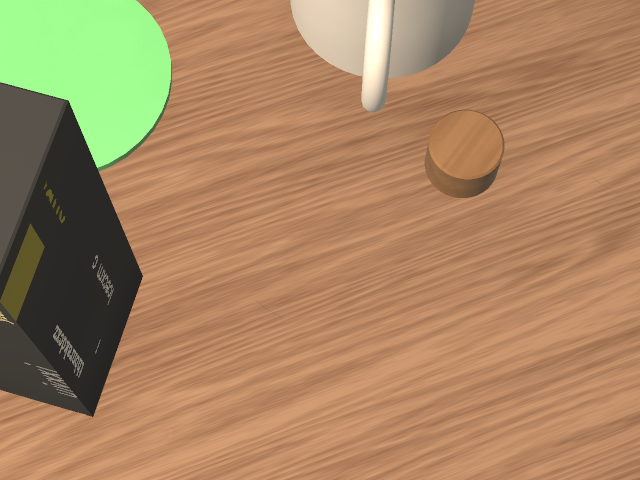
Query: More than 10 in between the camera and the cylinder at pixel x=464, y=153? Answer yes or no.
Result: Yes.
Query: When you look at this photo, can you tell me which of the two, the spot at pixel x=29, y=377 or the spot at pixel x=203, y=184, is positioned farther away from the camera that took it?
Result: The spot at pixel x=203, y=184.
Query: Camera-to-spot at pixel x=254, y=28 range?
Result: Roughly 22.8 in.
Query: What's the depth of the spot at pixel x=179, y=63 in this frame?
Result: Roughly 22.5 in.
